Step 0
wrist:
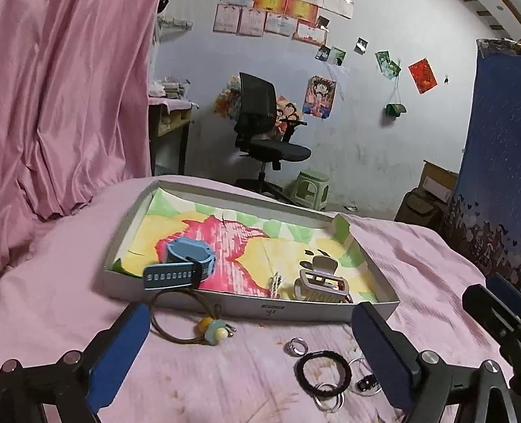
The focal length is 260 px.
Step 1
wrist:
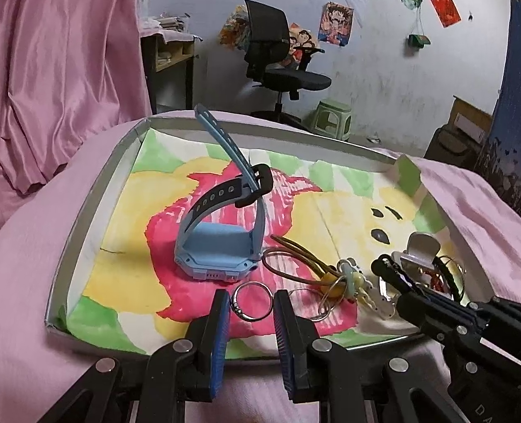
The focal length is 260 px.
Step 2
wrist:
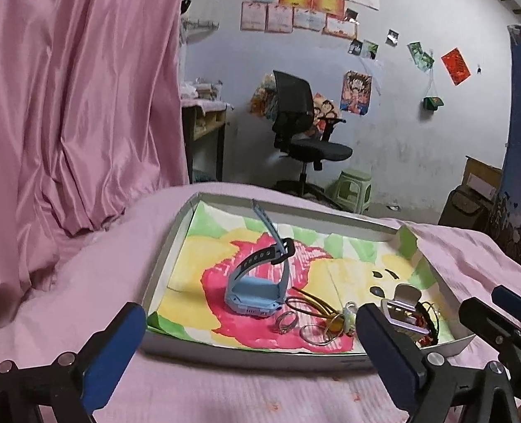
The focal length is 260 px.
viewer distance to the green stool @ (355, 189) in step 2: 189 centimeters
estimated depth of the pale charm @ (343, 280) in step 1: 16 centimeters
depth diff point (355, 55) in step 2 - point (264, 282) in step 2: 147 centimeters
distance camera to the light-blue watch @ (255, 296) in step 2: 22 centimeters
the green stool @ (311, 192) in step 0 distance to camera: 205 centimeters
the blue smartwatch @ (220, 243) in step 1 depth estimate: 16 centimeters
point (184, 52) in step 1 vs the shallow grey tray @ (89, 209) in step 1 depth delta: 121 centimeters
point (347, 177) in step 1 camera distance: 31 centimeters
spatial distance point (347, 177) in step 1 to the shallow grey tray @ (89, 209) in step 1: 28 centimeters
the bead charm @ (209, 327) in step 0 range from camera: 19 centimeters
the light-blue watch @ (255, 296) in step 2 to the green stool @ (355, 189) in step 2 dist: 185 centimeters
